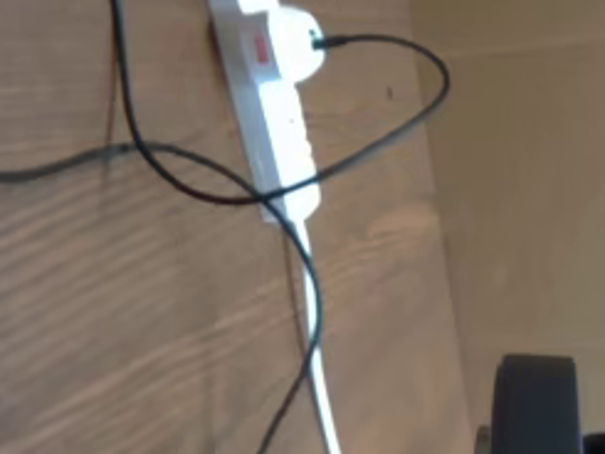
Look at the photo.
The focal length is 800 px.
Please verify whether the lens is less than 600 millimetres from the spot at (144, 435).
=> yes
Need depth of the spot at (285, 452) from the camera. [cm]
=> 62.3 centimetres, roughly.
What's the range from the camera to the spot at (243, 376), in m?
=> The spot at (243, 376) sits about 0.583 metres away.
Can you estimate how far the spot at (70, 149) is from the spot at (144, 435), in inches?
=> That's roughly 6.4 inches.
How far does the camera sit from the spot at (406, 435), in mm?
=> Roughly 845 millimetres from the viewpoint.
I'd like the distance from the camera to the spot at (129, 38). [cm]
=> 52.2 centimetres or so.
